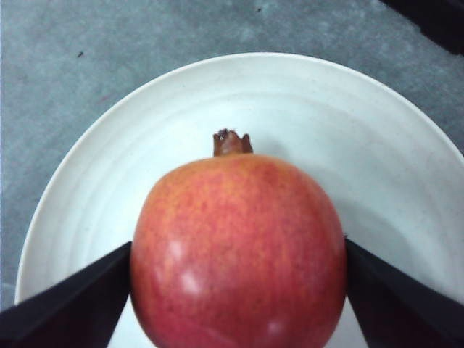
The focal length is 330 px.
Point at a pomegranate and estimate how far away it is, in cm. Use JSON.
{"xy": [239, 257], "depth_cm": 8.5}
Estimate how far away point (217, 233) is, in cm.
8.7
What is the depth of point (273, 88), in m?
0.17
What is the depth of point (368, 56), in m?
0.18
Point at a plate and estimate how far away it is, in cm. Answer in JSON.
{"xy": [388, 170], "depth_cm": 15.9}
